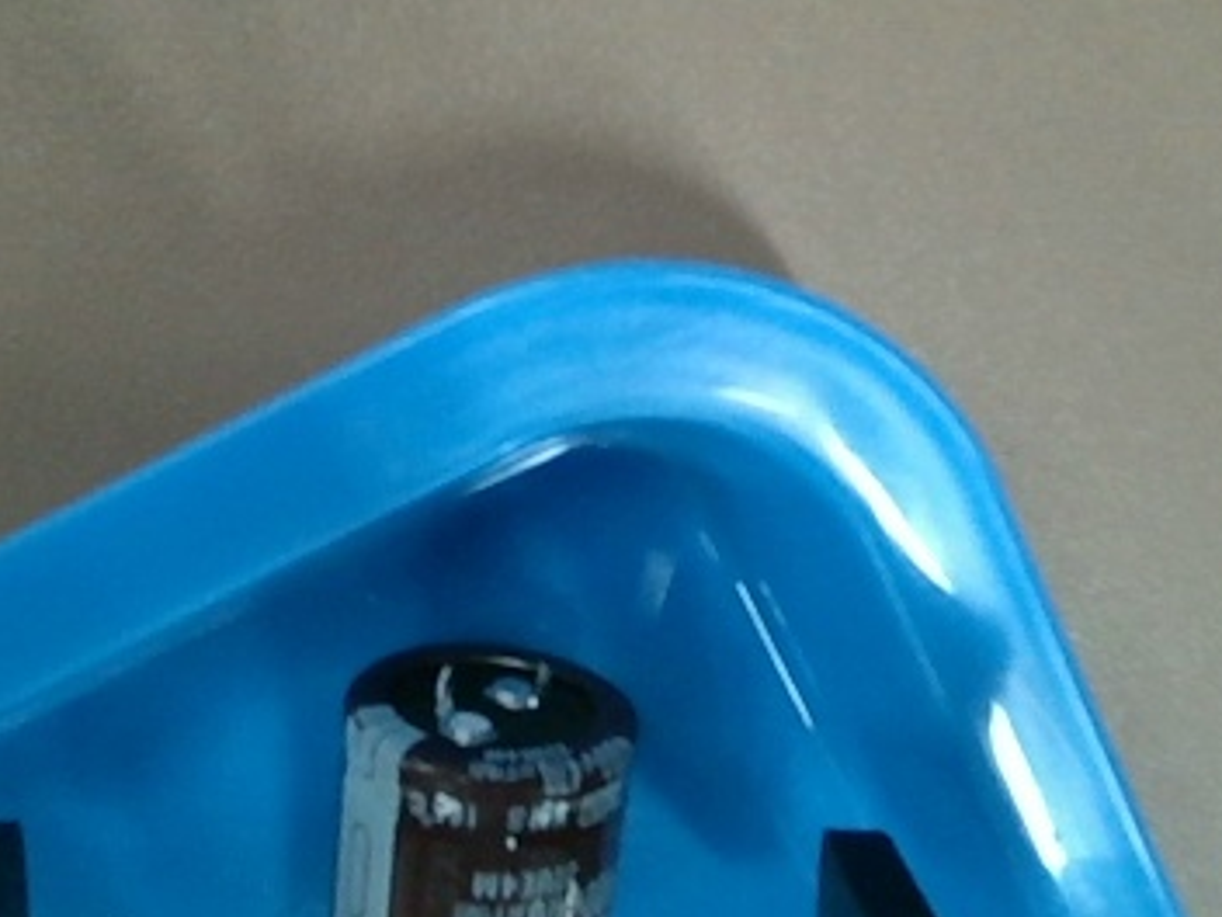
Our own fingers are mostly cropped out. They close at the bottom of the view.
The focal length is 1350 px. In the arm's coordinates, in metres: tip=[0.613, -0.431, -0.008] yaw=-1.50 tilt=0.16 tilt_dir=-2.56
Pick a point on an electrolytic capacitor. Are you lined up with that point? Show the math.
Electrolytic capacitor: at (487, 904)
Going straight down, the gripper lands at: (423, 902)
Offset right in the picture ≈ 0.007 m
Offset up in the picture ≈ 0.022 m
Picture right, in the arm's axes = (cos(yaw), sin(yaw)) = (cos(-1.50), sin(-1.50)) = (0.071, -0.997)
Picture up, in the arm's axes = (-sin(yaw), cos(yaw)) = (0.997, 0.071)
Move = offset right * picture right + offset up * picture up = 0.007 * (0.071, -0.997) + 0.022 * (0.997, 0.071) = (0.022, -0.005) m
Goal = tip + move = (0.613, -0.431) + (0.022, -0.005) = (0.635, -0.436) m
Length of the move = sqrt(0.022^2 + (-0.005)^2) = 0.023 m
Lined up (within 0.02 m)? 0.023 >= 0.02, so no
